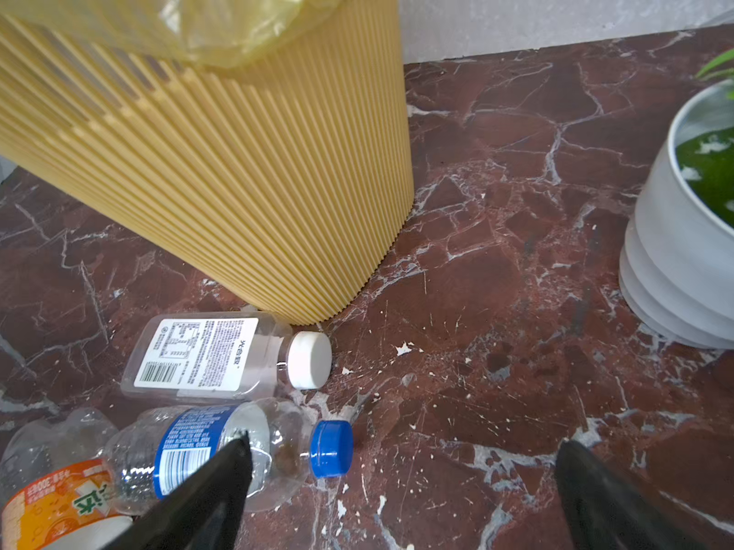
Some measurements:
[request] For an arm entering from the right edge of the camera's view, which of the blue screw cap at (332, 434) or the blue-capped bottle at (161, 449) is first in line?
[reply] The blue screw cap
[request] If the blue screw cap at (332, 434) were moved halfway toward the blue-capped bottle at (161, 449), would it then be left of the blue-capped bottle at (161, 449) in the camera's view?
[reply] No
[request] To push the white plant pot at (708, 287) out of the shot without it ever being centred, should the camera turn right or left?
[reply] Left
